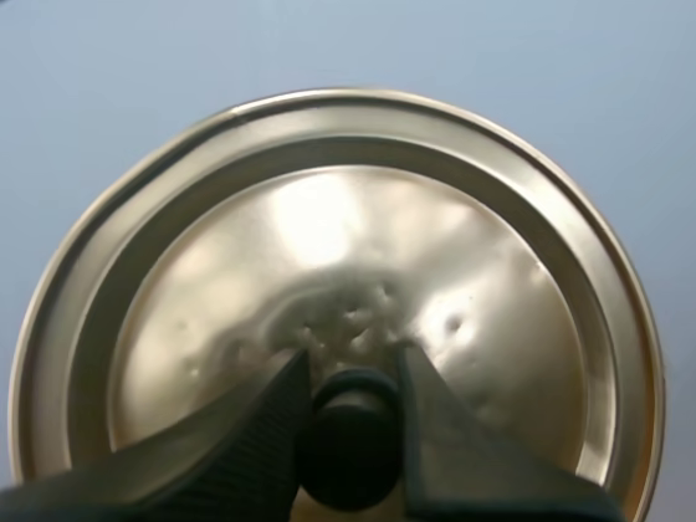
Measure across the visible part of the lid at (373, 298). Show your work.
Actual size ≈ 17.4 cm
Edge pixels: (46, 272), (652, 321)
Size in pixels = √((652 − 46)² + (321 − 272)²) = 608 px
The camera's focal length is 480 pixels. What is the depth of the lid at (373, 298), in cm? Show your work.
Distance = focal length × actual size / size in pixels = 480 × 17.4 / 608 = 13.7 cm
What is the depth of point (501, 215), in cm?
14.8
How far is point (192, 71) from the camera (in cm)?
41.1
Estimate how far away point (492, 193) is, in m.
0.146
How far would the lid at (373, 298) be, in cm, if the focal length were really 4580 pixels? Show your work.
Distance = focal length × actual size / size in pixels = 4580 × 17.4 / 608 = 131.1 cm
